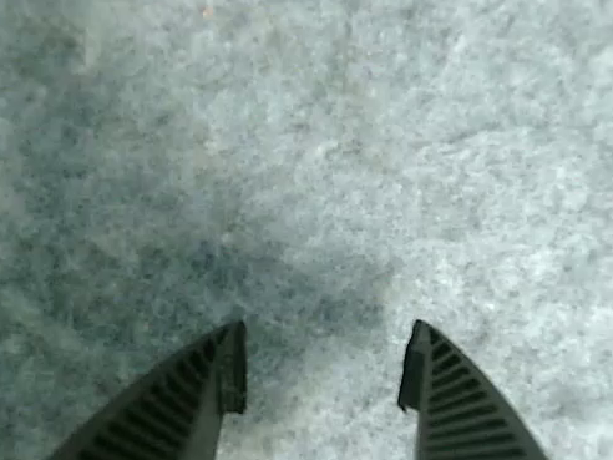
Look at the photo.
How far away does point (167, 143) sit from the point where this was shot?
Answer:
Roughly 134 mm.
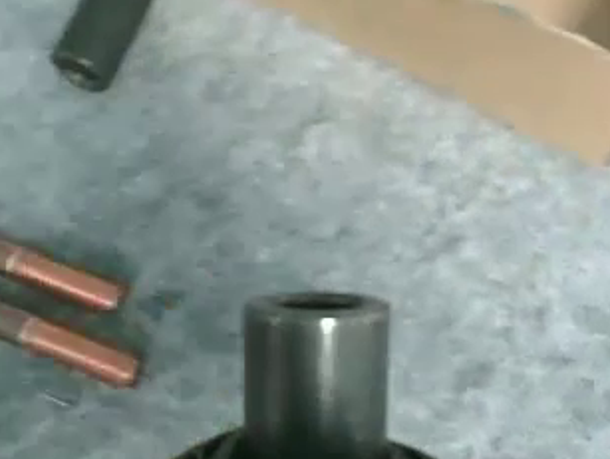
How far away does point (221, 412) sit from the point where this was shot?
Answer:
Roughly 226 mm.
